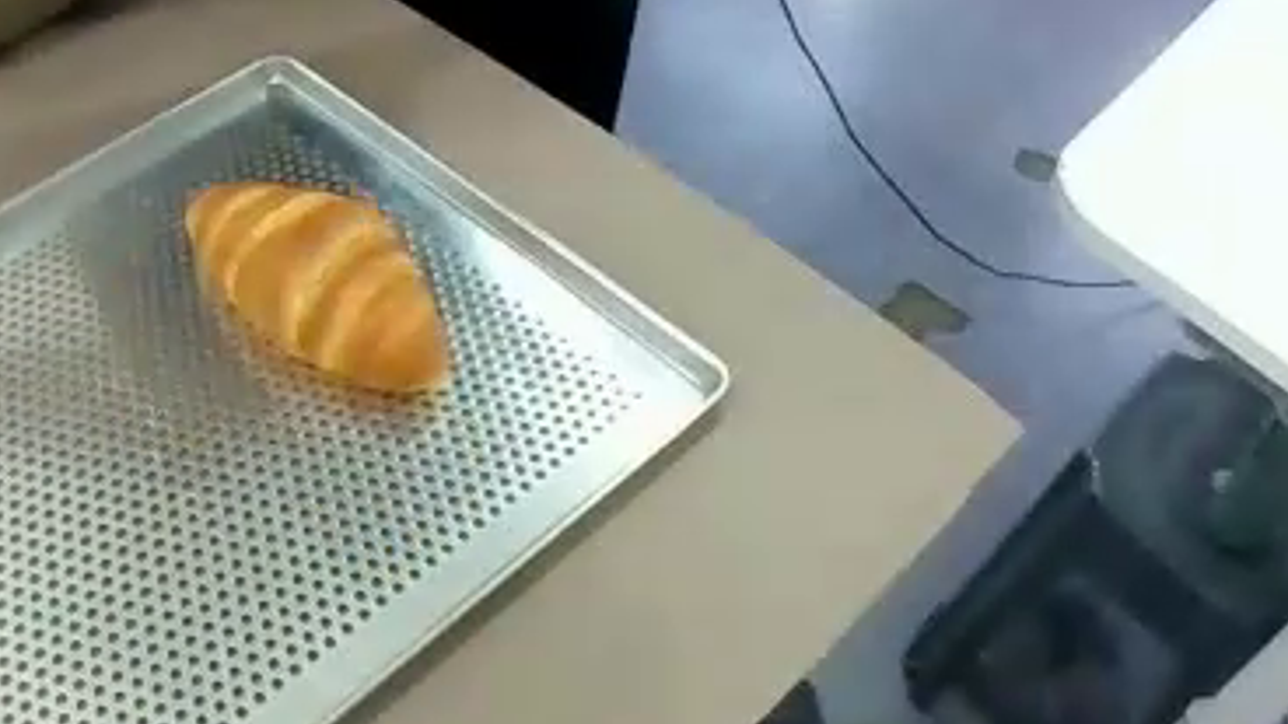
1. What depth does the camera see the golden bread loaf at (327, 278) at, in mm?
489
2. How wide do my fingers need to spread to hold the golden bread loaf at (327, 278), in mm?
70
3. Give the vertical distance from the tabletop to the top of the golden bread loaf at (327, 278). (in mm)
52
